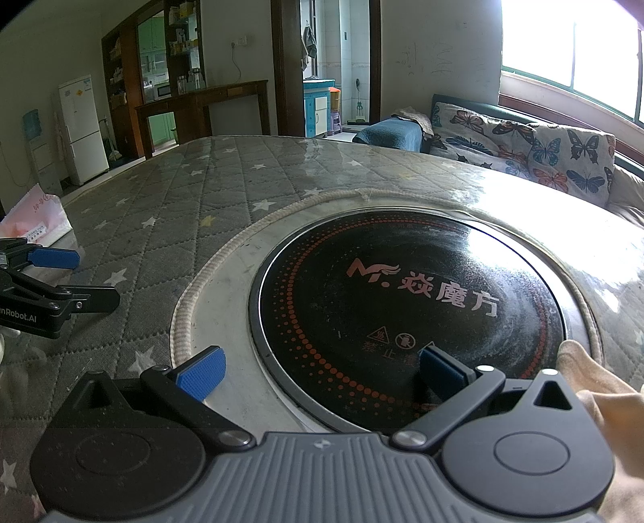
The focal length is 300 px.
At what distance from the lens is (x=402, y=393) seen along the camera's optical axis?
0.140 metres

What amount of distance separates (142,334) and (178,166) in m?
0.412

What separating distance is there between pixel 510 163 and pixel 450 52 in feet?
2.753

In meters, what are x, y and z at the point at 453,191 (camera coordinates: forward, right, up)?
(0.342, 0.163, 0.108)

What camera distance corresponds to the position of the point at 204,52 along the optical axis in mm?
2111

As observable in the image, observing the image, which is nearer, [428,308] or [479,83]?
[428,308]

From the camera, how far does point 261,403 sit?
0.468 feet

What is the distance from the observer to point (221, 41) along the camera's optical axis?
1.976 metres

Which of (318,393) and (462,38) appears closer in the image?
(318,393)

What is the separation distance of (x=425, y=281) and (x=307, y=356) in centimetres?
10.7

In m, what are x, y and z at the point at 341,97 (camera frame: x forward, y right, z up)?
(3.756, 0.256, 2.599)

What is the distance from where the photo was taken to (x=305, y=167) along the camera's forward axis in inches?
16.17

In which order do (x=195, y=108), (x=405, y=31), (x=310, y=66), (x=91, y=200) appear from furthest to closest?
1. (x=310, y=66)
2. (x=195, y=108)
3. (x=405, y=31)
4. (x=91, y=200)

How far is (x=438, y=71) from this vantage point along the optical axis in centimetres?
149.5

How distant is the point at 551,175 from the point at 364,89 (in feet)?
11.455

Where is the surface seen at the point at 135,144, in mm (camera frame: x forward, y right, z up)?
(3489, -2803, 1991)

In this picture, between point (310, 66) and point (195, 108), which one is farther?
point (310, 66)

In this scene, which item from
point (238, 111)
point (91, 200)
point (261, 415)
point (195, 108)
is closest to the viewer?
point (261, 415)

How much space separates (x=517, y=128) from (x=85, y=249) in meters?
1.857

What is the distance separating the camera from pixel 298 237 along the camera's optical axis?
26.3 cm

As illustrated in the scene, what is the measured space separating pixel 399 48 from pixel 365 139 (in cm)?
104.8

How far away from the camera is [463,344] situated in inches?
6.58

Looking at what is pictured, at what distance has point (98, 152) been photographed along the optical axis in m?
3.041
